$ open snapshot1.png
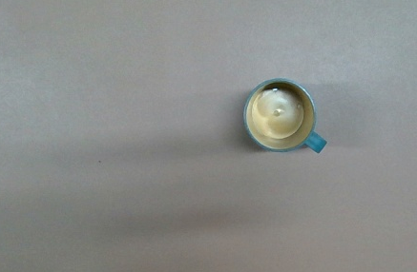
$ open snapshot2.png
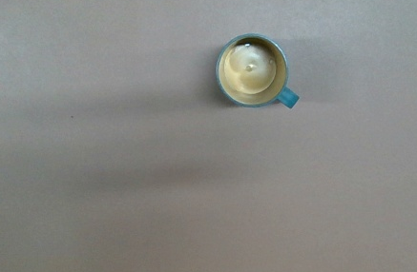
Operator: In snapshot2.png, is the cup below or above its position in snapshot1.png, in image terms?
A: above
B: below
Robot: A
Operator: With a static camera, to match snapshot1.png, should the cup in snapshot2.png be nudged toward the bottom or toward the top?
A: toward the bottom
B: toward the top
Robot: A
